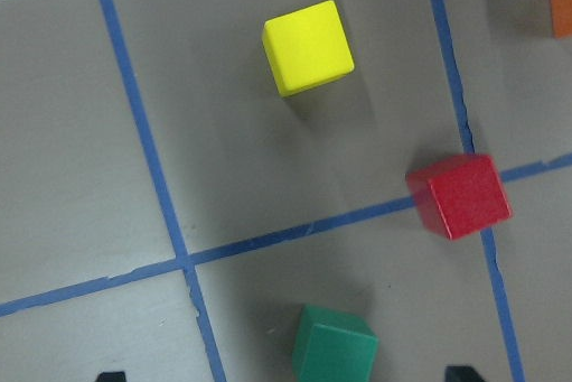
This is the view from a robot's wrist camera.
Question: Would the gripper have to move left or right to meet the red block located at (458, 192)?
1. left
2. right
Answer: 2

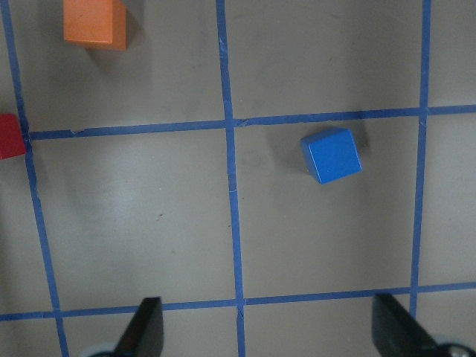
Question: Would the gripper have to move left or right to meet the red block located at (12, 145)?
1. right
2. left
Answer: 2

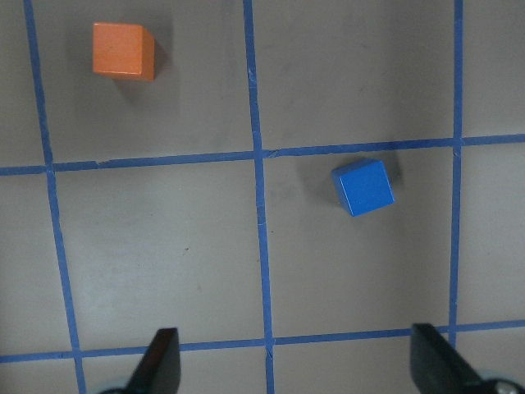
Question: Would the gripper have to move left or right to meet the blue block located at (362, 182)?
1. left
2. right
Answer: 2

